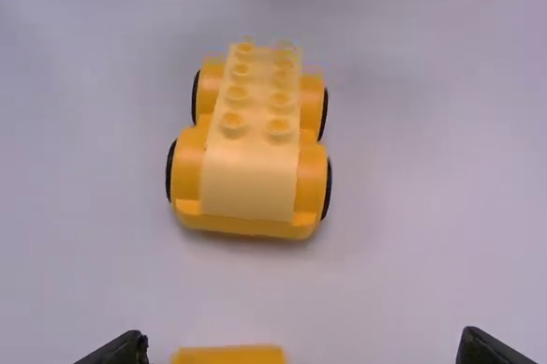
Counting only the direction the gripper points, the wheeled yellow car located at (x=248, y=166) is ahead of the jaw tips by 4.8 cm.
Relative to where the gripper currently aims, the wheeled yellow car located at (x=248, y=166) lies 1.8 cm to the left and 3.4 cm up.
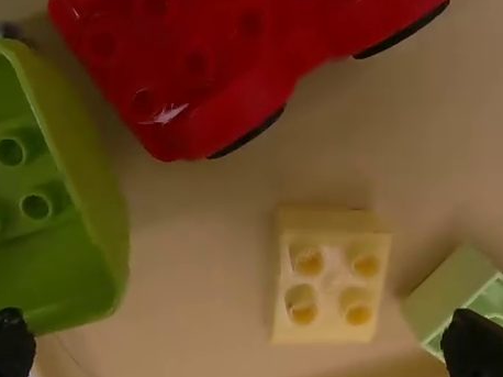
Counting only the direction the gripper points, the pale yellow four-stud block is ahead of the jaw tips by 3.1 cm.
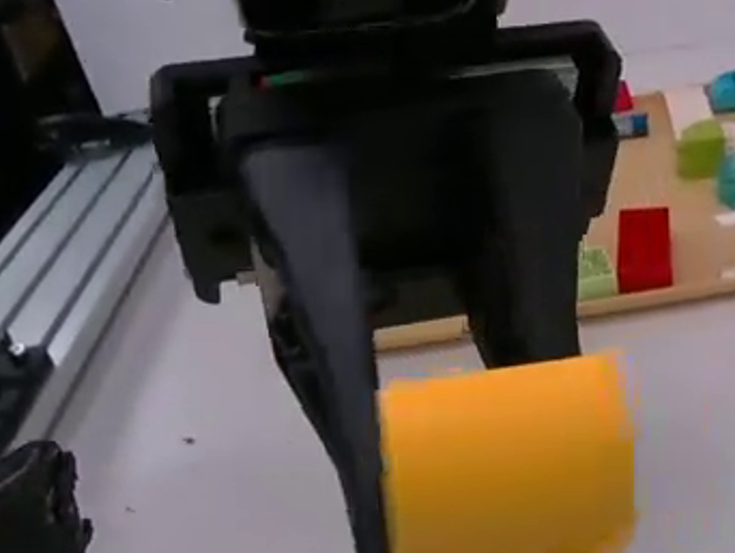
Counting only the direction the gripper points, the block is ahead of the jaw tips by 0.8 cm.
